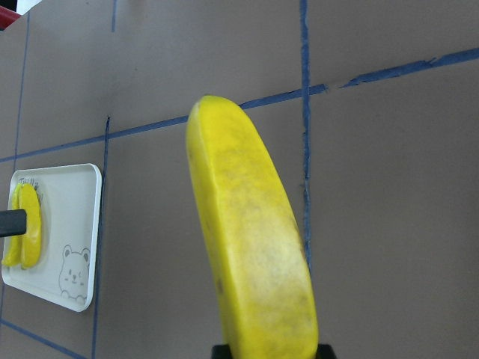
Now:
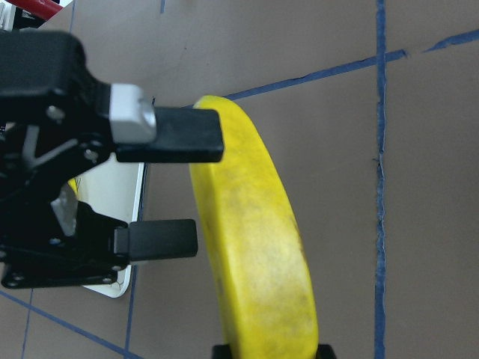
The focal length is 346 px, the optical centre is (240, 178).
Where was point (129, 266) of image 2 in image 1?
[92, 281]
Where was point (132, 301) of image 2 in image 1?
[96, 315]
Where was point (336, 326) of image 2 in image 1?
hidden
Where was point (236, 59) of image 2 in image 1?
[183, 83]
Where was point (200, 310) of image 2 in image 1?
[157, 323]
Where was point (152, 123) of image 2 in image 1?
moved
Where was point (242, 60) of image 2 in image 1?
[188, 84]
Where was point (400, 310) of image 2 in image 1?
[323, 321]
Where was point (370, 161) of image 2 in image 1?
[298, 187]
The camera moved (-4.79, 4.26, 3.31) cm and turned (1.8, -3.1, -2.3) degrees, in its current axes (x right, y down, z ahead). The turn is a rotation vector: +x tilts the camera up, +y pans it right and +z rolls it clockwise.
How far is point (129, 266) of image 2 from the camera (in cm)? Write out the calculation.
Same point in image 1: (92, 281)
Lens distortion: small
Without the rotation = (92, 281) rotated by (-1.8, 3.1, 2.3) degrees = (108, 285)
Parallax in x = 108 - 129 = -21 px
Pixels from centre = 108 - 240 = -132 px
Depth = (focal length · move right - pixels from centre · move ahead) / parallax = (346 · (-4.79) - (-132) · 3.31) / (-21) = (-1657.34 - (-436.92)) / (-21) = -1220.42 / (-21) = 58.1 cm
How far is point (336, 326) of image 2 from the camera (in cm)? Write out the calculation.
Same point in image 1: hidden, so can't triangulate
Depth by eye ≈ 35.5 cm
